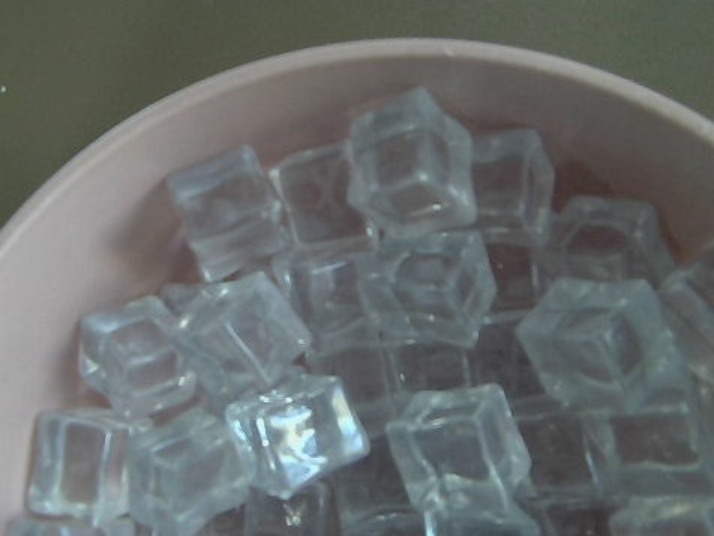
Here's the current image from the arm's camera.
Q: distance from camera to pixel x=711, y=523?
A: Looks like 15.5 cm.
Q: Pixel x=470, y=277 is how far from the camera?
A: Around 16.2 cm.
Q: Need to know the nearer one: pixel x=602, y=32 or pixel x=12, y=266.
A: It's pixel x=12, y=266.
Q: 10 cm — is pixel x=267, y=204 closer than that to the camera? True or false?
A: false
